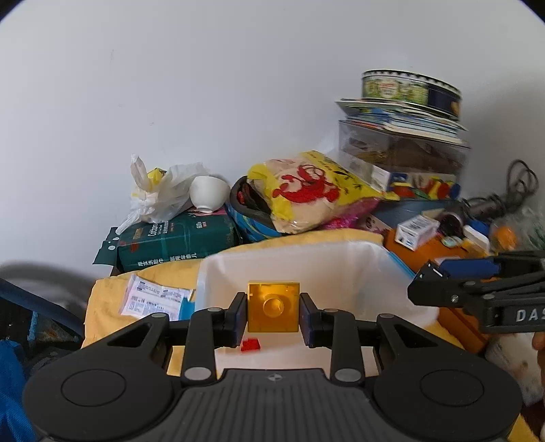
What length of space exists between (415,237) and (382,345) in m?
0.427

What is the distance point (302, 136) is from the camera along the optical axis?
67.5 cm

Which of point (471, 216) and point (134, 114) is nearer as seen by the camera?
point (471, 216)

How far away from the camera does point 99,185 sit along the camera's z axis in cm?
56.7

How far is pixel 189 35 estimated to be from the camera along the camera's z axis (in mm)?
449

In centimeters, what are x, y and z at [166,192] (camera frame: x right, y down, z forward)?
(-22.8, -10.5, 50.9)

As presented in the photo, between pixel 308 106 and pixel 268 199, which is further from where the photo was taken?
pixel 308 106

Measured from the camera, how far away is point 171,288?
439 millimetres

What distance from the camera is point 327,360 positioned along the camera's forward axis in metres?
0.234

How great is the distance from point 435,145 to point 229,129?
534 millimetres

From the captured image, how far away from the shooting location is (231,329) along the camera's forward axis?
0.100 metres

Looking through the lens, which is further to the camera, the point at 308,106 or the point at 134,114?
the point at 308,106

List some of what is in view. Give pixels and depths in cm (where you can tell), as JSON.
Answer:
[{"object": "small red brick", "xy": [250, 344]}, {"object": "white bowl", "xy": [208, 192], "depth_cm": 56.0}, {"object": "plastic bag", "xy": [160, 190], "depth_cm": 48.7}, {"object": "green tissue pack", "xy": [177, 241], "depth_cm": 50.7}, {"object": "yellow snack bag", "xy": [313, 190], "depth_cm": 48.9}, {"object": "white plastic bin", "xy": [306, 258], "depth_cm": 37.7}]

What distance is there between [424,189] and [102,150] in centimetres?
84.2

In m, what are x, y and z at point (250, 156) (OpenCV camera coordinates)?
(-0.056, -0.229, 0.663)

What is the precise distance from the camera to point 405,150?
508mm

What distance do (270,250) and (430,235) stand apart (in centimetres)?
36.0

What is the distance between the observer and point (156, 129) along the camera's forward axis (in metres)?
0.552
